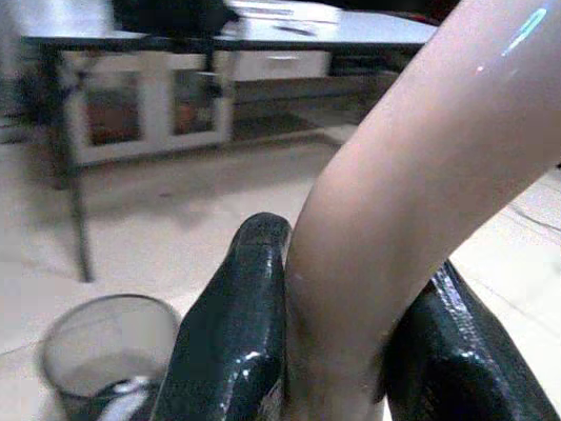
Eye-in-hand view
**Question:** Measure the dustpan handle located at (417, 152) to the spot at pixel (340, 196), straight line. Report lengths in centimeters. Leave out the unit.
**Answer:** 1.2

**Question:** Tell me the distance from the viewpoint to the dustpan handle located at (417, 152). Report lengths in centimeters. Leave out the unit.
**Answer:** 5.5

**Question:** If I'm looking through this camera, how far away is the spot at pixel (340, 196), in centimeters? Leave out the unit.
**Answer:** 6.0

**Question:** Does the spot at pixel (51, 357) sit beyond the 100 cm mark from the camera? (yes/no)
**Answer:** No.

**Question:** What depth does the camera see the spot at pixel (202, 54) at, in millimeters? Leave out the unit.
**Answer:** 878

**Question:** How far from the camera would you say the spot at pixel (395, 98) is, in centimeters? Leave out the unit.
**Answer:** 5.9

